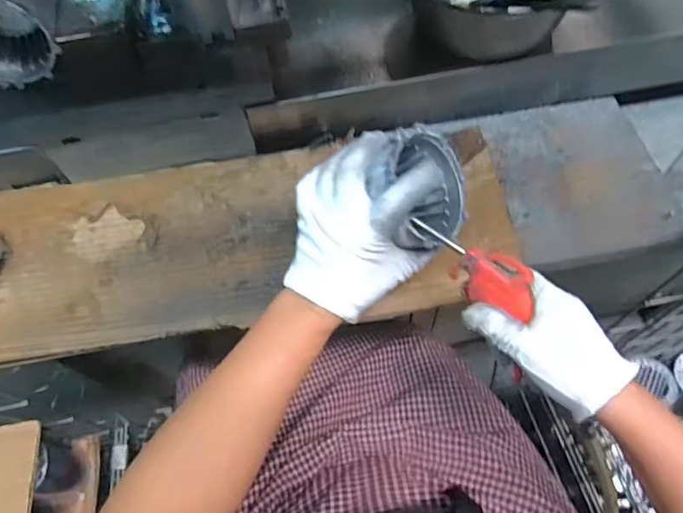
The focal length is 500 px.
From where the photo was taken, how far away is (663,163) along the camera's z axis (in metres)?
0.626

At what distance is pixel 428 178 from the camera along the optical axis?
1.200 ft

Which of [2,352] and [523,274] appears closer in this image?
[523,274]

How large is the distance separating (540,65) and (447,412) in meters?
0.403

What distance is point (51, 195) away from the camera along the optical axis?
0.576 meters

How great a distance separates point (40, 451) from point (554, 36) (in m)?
0.757

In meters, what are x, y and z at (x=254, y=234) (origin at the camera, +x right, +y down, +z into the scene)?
(-0.092, -0.023, 0.530)

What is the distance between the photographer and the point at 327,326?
40.7 cm

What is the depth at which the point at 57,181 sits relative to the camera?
579mm

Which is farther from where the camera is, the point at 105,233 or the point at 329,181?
the point at 105,233

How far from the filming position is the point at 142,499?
307mm

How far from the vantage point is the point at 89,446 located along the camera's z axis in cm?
70.5

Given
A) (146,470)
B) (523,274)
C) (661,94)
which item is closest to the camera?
(146,470)

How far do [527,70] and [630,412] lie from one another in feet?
1.279

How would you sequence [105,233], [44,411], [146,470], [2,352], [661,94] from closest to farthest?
[146,470] → [2,352] → [105,233] → [661,94] → [44,411]

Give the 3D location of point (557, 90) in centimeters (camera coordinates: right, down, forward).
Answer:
(25.7, -19.8, 60.4)

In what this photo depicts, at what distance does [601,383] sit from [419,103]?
1.228 ft

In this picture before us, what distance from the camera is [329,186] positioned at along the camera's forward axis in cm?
40.5

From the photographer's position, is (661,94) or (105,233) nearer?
(105,233)

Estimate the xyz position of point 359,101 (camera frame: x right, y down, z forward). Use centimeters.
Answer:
(2.1, -17.9, 58.4)

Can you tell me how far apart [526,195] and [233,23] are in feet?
1.155

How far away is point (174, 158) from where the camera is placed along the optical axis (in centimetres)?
55.6

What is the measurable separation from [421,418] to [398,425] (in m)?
0.028
